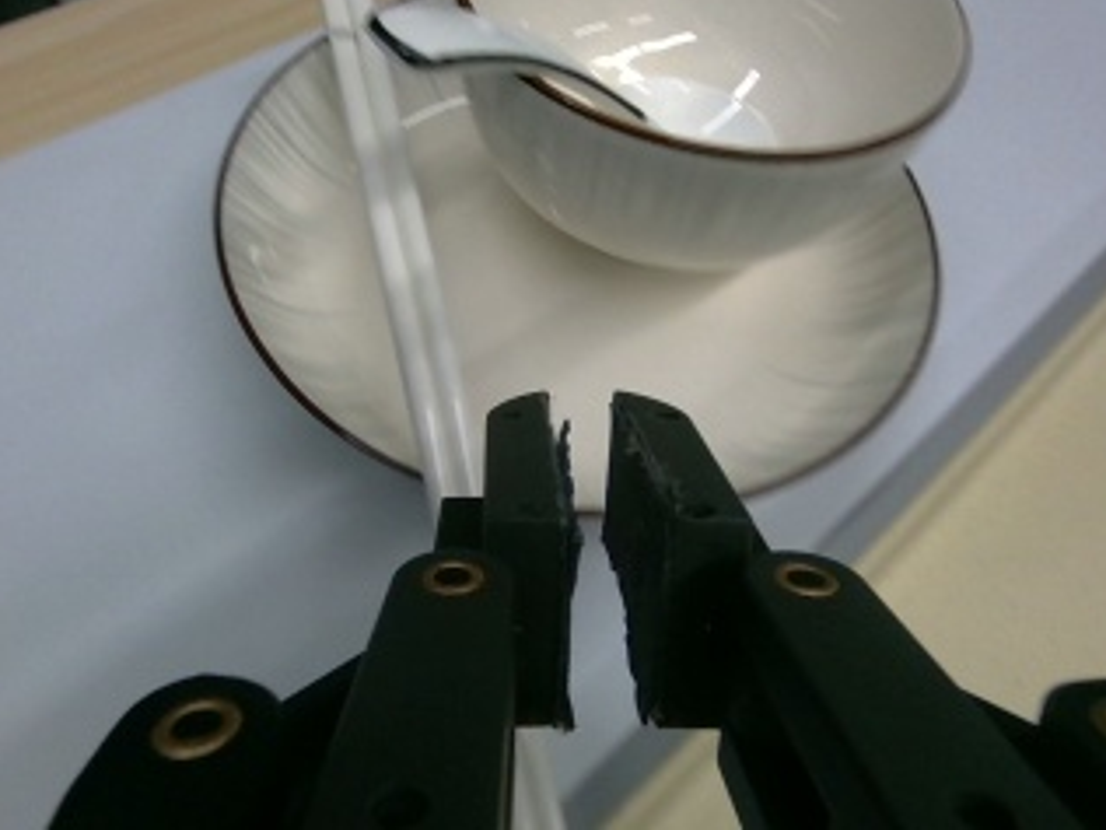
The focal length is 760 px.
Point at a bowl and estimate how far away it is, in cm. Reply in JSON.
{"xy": [796, 85], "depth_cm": 20.4}
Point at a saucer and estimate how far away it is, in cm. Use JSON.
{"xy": [778, 348], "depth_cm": 20.0}
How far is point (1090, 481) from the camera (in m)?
0.196
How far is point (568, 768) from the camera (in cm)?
15.7
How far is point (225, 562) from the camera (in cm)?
17.4
